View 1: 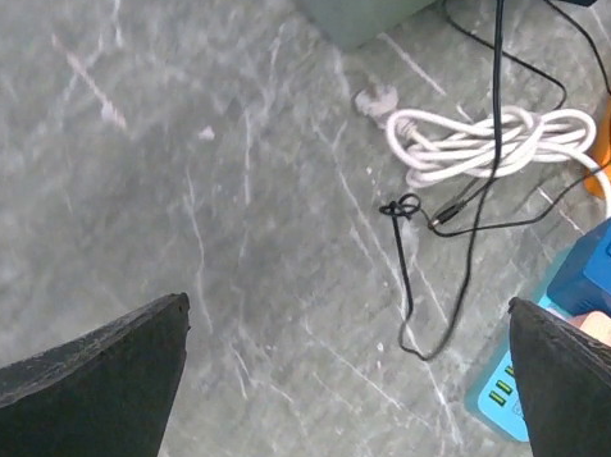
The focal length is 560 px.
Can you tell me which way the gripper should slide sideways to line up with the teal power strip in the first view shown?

right

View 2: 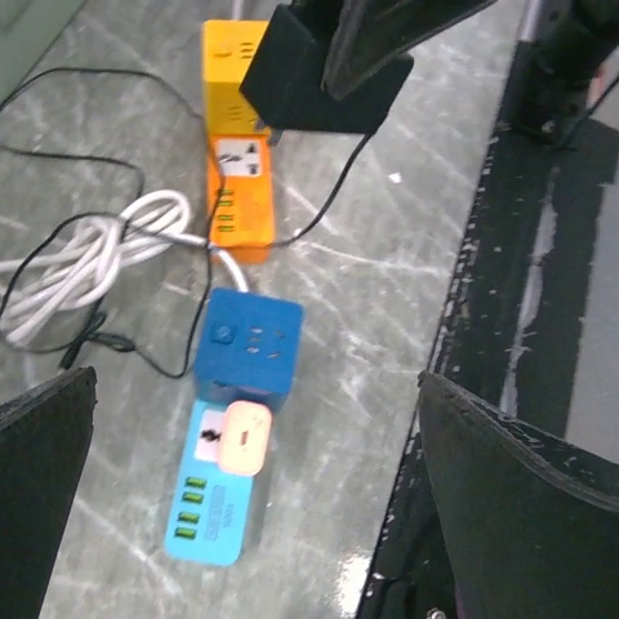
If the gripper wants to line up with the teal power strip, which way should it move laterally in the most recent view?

left

